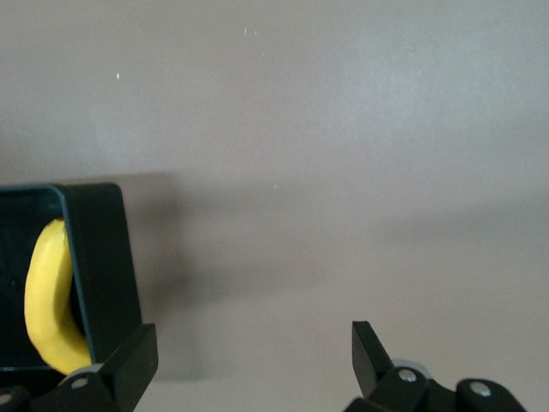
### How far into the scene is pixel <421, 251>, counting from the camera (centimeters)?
34.6 cm or so.

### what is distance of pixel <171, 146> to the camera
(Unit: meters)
It's roughly 0.345 m from the lens.

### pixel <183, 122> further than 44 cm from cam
No.

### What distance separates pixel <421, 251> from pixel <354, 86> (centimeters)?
The distance is about 18.2 cm.

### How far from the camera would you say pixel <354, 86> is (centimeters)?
Around 32.0 cm.

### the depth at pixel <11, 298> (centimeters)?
39.2 cm from the camera.

